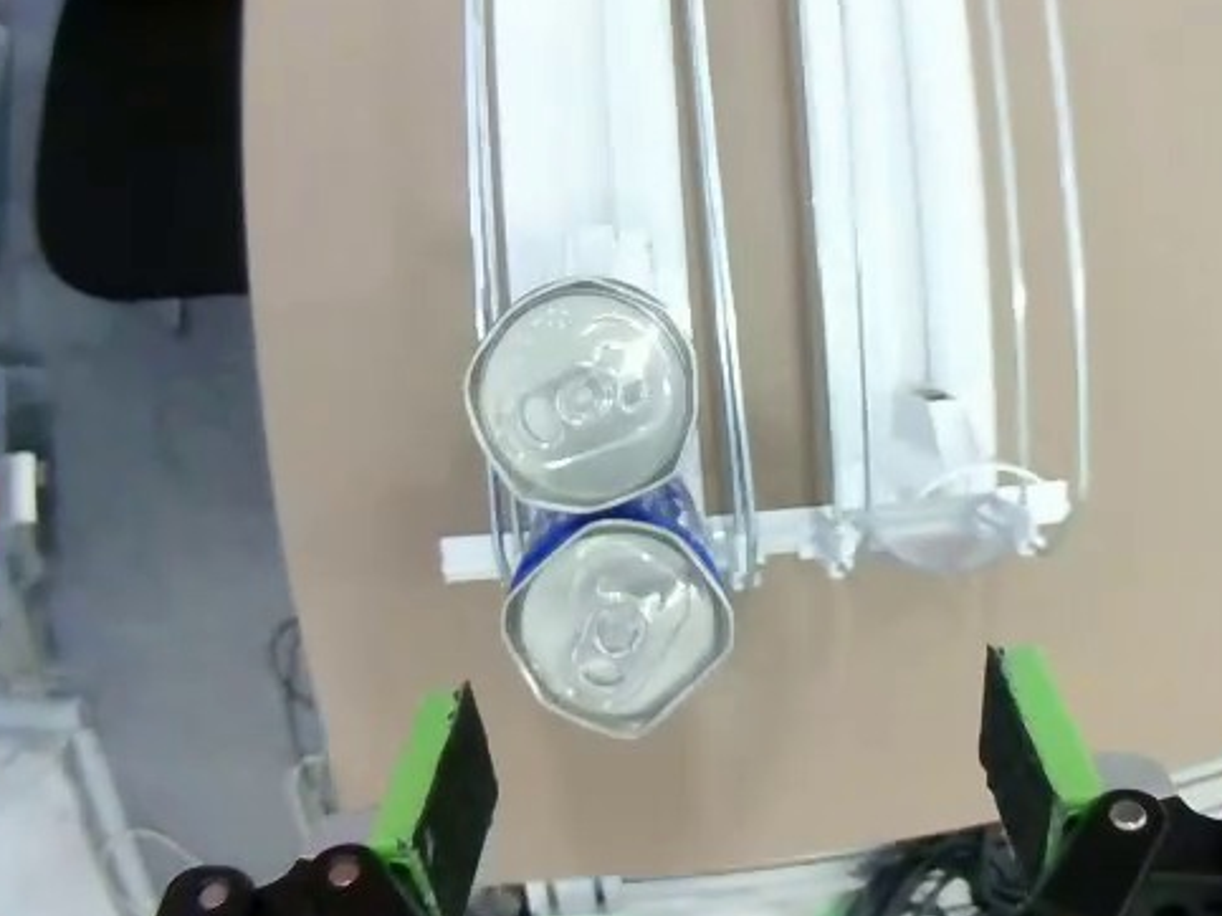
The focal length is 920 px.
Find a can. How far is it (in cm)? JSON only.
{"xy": [578, 388], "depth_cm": 19.7}
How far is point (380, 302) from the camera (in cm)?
32.8
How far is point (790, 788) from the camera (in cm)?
36.5
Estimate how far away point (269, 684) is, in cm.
124.3
